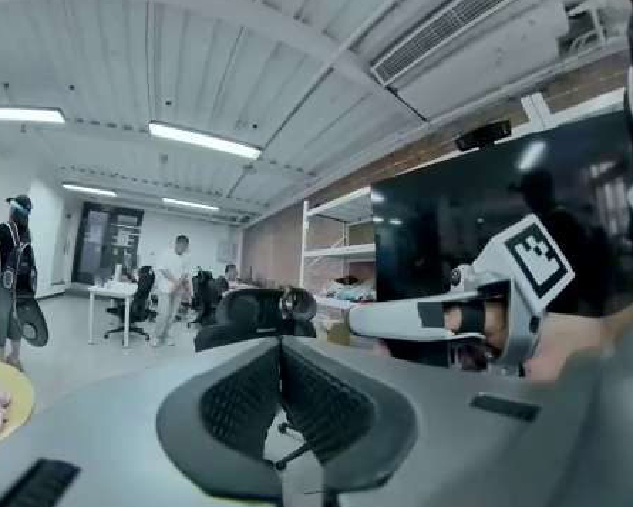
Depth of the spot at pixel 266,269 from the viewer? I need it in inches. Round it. 176
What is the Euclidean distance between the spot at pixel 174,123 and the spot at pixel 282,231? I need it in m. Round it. 2.66
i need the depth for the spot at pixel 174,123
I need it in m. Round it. 1.96
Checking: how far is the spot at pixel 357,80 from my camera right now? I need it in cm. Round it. 139
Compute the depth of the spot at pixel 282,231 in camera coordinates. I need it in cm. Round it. 414
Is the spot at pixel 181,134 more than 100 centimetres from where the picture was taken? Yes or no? yes
